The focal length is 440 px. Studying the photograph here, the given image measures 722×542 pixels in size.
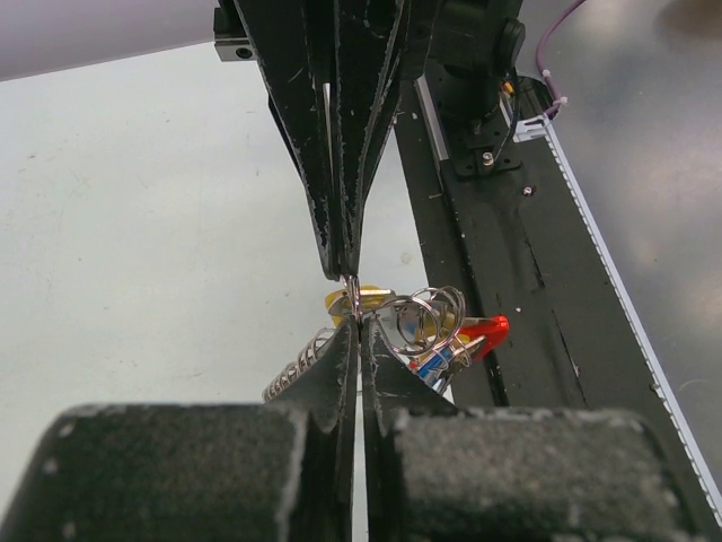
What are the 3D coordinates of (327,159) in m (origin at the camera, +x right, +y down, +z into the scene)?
(-0.012, -0.036, 0.139)

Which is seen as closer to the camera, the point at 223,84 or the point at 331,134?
the point at 331,134

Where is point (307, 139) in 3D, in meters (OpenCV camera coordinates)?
(-0.018, -0.041, 0.135)

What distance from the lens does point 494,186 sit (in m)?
0.460

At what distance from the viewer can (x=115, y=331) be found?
43.5 cm

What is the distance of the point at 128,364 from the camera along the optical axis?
1.367ft

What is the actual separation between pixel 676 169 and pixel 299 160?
46.8 cm

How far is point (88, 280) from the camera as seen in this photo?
18.44 inches

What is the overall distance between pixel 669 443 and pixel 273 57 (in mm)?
380

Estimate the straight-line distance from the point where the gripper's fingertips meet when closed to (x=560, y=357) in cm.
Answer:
28.2

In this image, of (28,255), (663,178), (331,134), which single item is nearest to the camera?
(331,134)

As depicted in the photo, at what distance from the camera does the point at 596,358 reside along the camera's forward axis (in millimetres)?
366

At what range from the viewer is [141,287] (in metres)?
0.456

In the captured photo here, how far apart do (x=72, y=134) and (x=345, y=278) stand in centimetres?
60.1

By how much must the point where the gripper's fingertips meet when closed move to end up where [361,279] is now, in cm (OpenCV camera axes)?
(-0.1, -1.3, 28.2)

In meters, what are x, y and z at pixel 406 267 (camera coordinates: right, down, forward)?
(0.041, -0.007, 0.433)

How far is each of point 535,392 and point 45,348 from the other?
465 millimetres

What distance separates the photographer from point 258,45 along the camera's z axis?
0.396 feet

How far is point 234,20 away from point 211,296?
1.034ft

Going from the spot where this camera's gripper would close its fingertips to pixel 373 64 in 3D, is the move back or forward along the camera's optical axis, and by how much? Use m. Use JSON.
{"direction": "back", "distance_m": 0.027}

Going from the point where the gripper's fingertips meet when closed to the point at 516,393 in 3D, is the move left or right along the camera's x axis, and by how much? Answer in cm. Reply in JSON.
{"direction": "right", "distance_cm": 12.6}

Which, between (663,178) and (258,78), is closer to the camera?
(663,178)

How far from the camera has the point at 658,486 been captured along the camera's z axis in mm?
31

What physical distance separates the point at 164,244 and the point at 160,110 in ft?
0.730

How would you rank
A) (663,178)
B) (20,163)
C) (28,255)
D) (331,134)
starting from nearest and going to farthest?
1. (331,134)
2. (663,178)
3. (28,255)
4. (20,163)

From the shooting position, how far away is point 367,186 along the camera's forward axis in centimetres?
14.8
